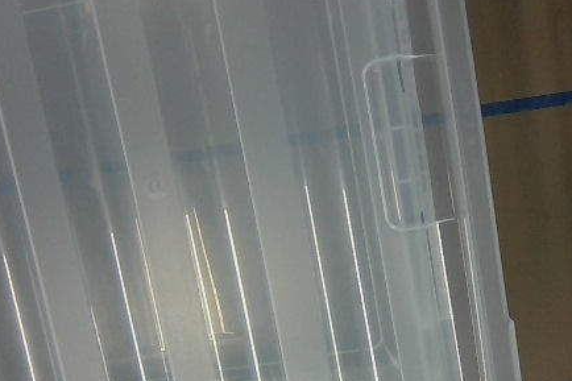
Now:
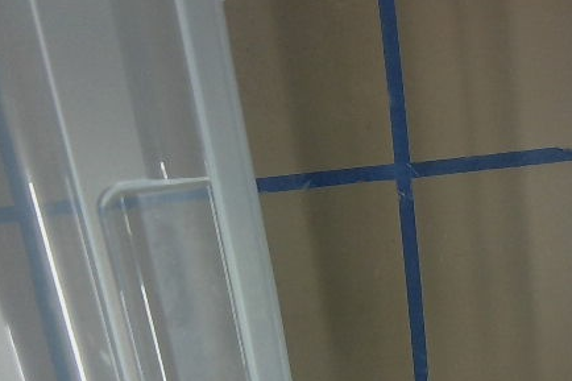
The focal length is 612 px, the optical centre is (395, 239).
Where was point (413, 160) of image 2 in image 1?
out of view
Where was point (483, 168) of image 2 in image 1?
out of view
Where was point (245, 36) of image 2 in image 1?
out of view
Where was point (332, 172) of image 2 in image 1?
out of view
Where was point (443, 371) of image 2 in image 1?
out of view
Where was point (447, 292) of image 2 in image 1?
out of view
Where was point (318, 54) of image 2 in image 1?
out of view
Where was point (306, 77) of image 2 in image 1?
out of view
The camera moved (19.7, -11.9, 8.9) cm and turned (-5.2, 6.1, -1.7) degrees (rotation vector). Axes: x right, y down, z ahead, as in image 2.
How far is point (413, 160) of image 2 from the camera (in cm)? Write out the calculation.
Same point in image 1: out of view, so can't triangulate
Depth by eye ≈ 39.3 cm
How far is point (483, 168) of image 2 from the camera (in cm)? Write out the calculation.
Same point in image 1: out of view, so can't triangulate
Depth by eye ≈ 39.8 cm
